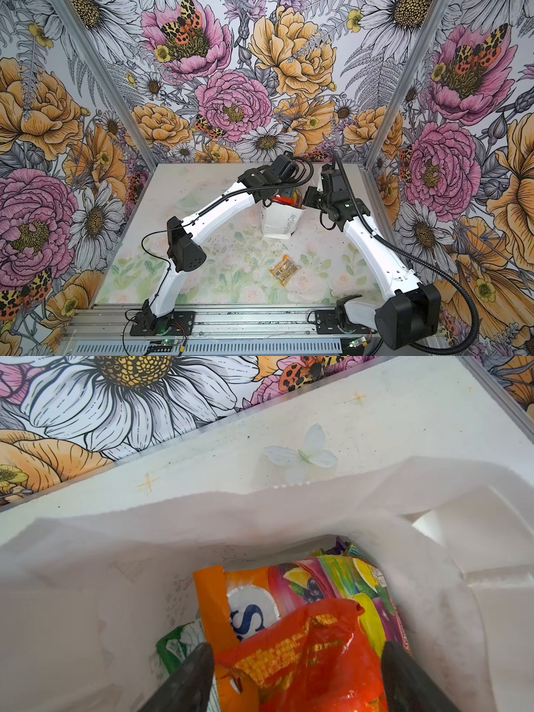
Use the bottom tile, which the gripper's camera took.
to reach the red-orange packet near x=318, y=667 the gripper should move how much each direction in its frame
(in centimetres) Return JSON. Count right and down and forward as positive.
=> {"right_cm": 1.0, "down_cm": 2.6, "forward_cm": 1.4}
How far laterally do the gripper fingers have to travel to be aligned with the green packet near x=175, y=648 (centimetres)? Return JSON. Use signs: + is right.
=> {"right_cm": -7.8}
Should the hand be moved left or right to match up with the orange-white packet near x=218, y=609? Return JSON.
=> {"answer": "left"}
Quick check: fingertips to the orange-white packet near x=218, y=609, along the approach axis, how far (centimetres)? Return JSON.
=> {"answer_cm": 4.4}
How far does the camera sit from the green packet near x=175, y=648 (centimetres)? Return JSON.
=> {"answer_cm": 15.9}
